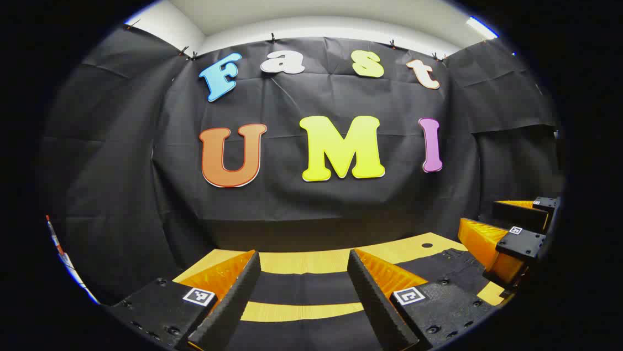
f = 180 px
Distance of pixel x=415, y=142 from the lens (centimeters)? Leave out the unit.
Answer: 71.3
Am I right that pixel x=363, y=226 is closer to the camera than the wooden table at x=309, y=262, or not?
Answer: No.
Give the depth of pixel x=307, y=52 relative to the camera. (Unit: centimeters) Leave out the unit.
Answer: 75.3
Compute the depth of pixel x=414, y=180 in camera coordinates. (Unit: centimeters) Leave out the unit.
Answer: 71.1
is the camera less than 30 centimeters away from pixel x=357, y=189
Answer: No.
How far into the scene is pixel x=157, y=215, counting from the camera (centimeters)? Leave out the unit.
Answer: 55.0
